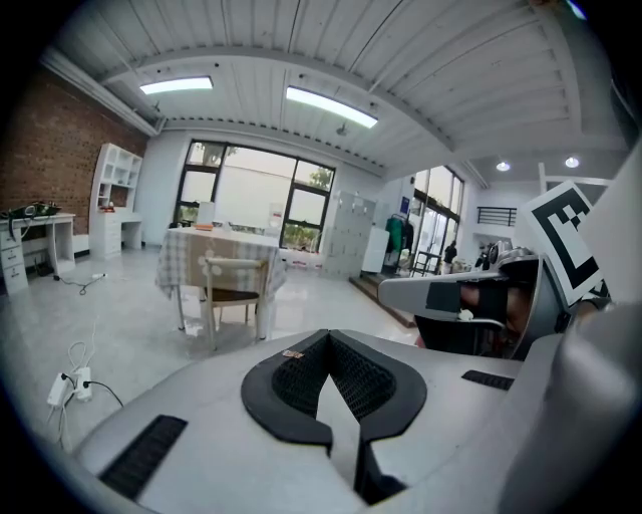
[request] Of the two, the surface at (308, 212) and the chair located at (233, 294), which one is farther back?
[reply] surface at (308, 212)
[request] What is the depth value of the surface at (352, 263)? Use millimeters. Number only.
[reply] 3273
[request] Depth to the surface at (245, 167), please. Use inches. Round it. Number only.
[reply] 117
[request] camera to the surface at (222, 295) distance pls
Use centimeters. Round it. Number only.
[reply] 88
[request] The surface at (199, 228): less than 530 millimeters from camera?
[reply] No.
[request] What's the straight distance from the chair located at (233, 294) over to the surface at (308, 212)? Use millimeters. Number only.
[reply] 2949
